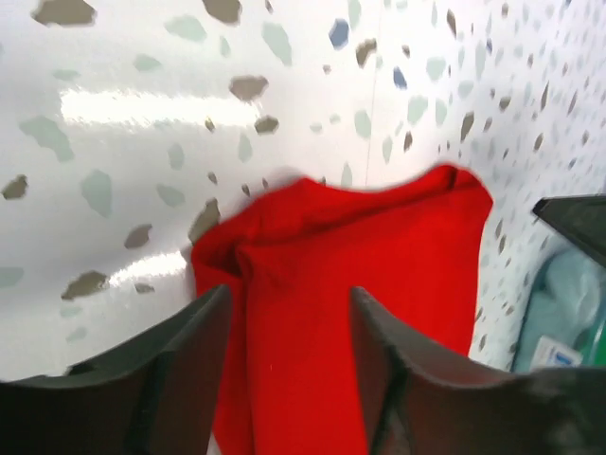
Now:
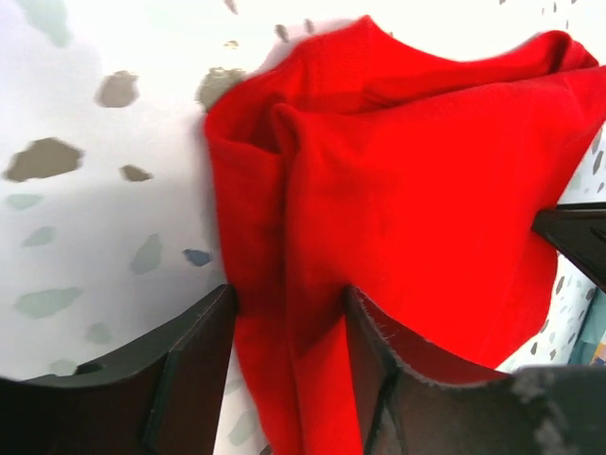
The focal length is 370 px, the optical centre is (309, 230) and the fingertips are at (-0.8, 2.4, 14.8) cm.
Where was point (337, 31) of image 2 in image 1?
[282, 189]
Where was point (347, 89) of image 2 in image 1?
[290, 224]
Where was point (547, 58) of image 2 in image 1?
[443, 180]
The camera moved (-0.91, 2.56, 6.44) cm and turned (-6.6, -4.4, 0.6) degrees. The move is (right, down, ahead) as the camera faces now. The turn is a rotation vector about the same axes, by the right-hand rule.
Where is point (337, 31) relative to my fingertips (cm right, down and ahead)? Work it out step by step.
In image 1: (282, 189)
Lens distortion: small
With the camera's turn undone = (282, 189) rotated by (6.6, 4.4, -0.6) degrees = (310, 145)
Parallax in y = 145 - 31 = 114 px
Pixels from centre = 145 - 230 = -85 px
Depth = (focal length * move down - pixels from centre * move ahead) / parallax = (370 * 2.56 - (-85) * 6.44) / 114 = (947.2 - (-547.4)) / 114 = 1494.6 / 114 = 13.1 cm
Right of the camera = (x - centre x) * depth / focal length = (337 - 309) * 13.1 / 370 = 1.0 cm
Down from the camera = (y - centre y) * depth / focal length = (31 - 230) * 13.1 / 370 = -7.0 cm
From the fingertips = (right, down, depth) - fingertips = (1.0, -7.0, 13.1) - (-0.8, 2.4, 14.8) = (1.8, -9.4, -1.7) cm
Between the fingers? no
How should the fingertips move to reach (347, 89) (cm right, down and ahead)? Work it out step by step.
In image 1: (290, 224)
Lens distortion: small
With the camera's turn undone = (290, 224) rotated by (6.6, 4.4, -0.6) degrees = (318, 181)
Parallax in y = 181 - 89 = 92 px
Pixels from centre = 181 - 230 = -49 px
Depth = (focal length * move down - pixels from centre * move ahead) / parallax = (370 * 2.56 - (-49) * 6.44) / 92 = (947.2 - (-315.56)) / 92 = 1262.76 / 92 = 13.7 cm
Right of the camera = (x - centre x) * depth / focal length = (347 - 309) * 13.7 / 370 = 1.4 cm
Down from the camera = (y - centre y) * depth / focal length = (89 - 230) * 13.7 / 370 = -5.2 cm
From the fingertips = (right, down, depth) - fingertips = (1.4, -5.2, 13.7) - (-0.8, 2.4, 14.8) = (2.2, -7.6, -1.1) cm
Between the fingers? no
